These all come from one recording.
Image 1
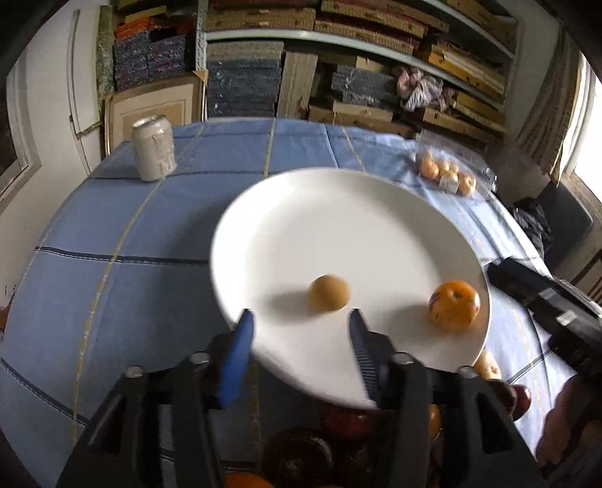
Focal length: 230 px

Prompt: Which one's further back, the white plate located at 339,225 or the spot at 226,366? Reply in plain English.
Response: My answer is the white plate located at 339,225.

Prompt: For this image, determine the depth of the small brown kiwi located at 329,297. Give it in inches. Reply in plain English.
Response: The small brown kiwi located at 329,297 sits about 6.2 in away.

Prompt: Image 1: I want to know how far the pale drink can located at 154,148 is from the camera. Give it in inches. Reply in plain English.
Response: Approximately 9.5 in.

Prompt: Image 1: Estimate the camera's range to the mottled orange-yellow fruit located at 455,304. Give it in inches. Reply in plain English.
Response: 5.8 in from the camera.

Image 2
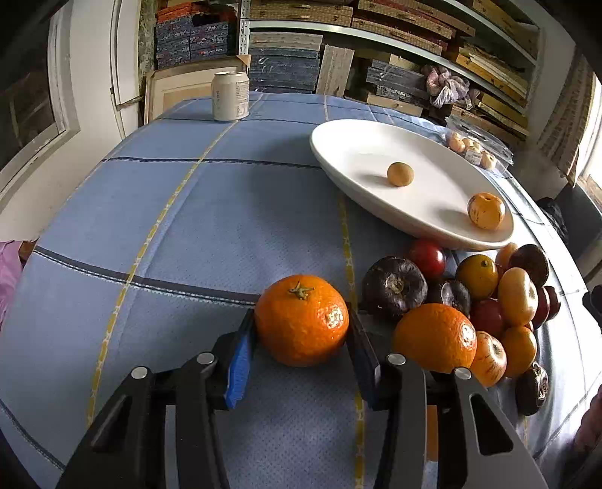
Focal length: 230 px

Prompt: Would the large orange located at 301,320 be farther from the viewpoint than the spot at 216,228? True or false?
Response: false

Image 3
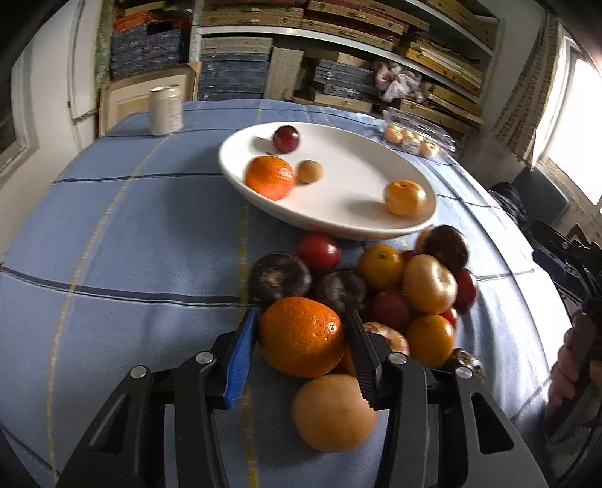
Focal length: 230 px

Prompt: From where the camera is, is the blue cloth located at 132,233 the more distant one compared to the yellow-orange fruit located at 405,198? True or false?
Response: false

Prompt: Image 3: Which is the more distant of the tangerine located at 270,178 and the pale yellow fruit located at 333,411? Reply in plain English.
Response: Looks like the tangerine.

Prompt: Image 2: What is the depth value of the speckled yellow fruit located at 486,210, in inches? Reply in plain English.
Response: 6.9 in, roughly.

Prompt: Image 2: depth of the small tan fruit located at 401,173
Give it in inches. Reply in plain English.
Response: It's roughly 8.3 in from the lens.

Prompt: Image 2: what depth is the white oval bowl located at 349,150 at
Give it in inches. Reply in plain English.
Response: Close to 10.4 in.

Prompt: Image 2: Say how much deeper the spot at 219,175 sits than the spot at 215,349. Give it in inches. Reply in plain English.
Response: About 5.3 in further away.

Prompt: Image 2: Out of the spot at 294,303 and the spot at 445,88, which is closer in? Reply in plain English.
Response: The spot at 294,303 is the nearer one.

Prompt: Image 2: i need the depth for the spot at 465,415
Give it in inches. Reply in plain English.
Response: Depth: 1.7 in.

